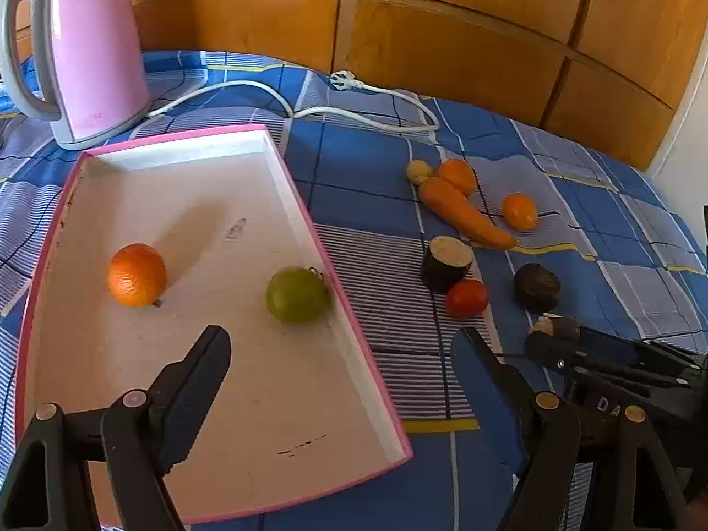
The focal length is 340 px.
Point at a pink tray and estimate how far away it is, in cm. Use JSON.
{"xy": [301, 423], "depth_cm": 15.1}
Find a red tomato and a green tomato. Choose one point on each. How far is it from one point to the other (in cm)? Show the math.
Red tomato: pixel (466, 299), depth ~ 20.6 cm
Green tomato: pixel (298, 294), depth ~ 17.8 cm
Offset in the image plane ~ 10.5 cm
Depth offset = 20.6 - 17.8 = 2.8 cm
Distance = sqrt(offset in the image plane**2 + depth offset**2) = sqrt(10.5**2 + 2.8**2) = 10.9 cm
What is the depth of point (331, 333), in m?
0.19
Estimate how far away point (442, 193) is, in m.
0.28
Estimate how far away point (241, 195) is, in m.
0.27
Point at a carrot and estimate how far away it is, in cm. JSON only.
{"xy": [439, 195], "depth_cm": 28.5}
